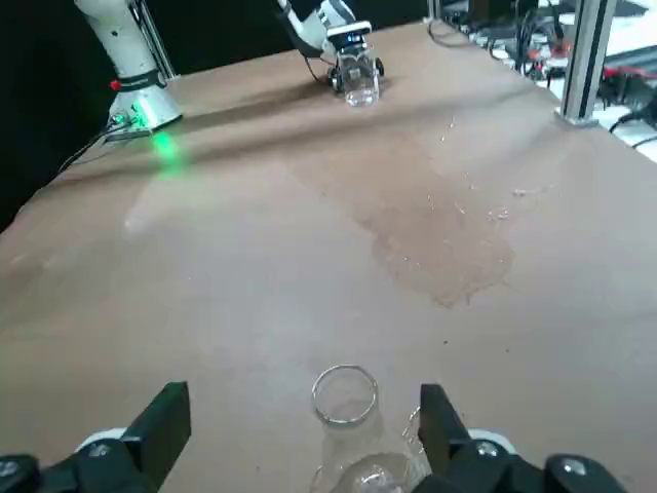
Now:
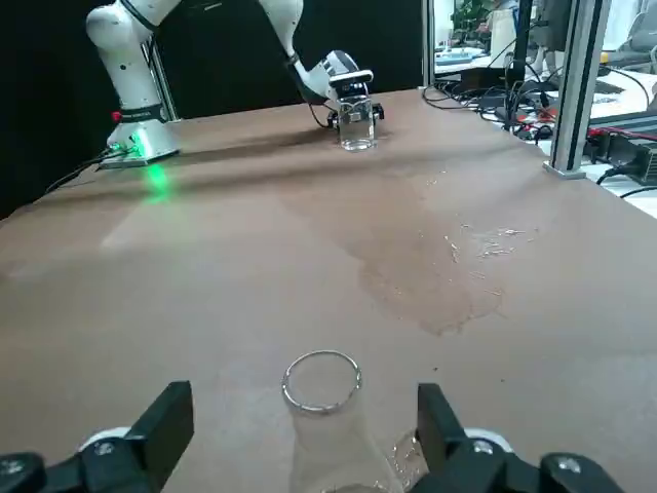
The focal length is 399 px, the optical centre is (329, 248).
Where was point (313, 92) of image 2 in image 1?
[309, 46]
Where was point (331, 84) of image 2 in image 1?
[327, 38]
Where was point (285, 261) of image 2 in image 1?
[299, 235]
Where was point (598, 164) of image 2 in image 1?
[613, 108]
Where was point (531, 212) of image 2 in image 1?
[540, 168]
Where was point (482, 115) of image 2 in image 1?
[492, 52]
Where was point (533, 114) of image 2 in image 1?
[546, 48]
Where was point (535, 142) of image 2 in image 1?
[547, 83]
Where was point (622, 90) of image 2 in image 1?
[646, 11]
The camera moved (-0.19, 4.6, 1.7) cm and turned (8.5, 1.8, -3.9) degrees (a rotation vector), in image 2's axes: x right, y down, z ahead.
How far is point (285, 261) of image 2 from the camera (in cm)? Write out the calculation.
Same point in image 1: (299, 235)
Lens distortion: small
With the camera's turn undone = (299, 235) rotated by (-8.5, -1.8, 3.9) degrees = (285, 292)
Disparity in y = 292 - 261 = 31 px
Pixels from centre = 292 - 248 = 44 px
Depth = (focal length * move down - pixels from centre * move ahead) / disparity = (399 * 4.6 - 44 * 1.7) / 31 = (1835.4 - 74.8) / 31 = 1760.6 / 31 = 56.8 cm
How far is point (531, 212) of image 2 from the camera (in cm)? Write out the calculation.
Same point in image 1: (540, 168)
Lens distortion: small
With the camera's turn undone = (540, 168) rotated by (-8.5, -1.8, 3.9) degrees = (524, 243)
Disparity in y = 243 - 212 = 31 px
Pixels from centre = 243 - 248 = -5 px
Depth = (focal length * move down - pixels from centre * move ahead) / disparity = (399 * 4.6 - (-5) * 1.7) / 31 = (1835.4 - (-8.5)) / 31 = 1843.9 / 31 = 59.5 cm
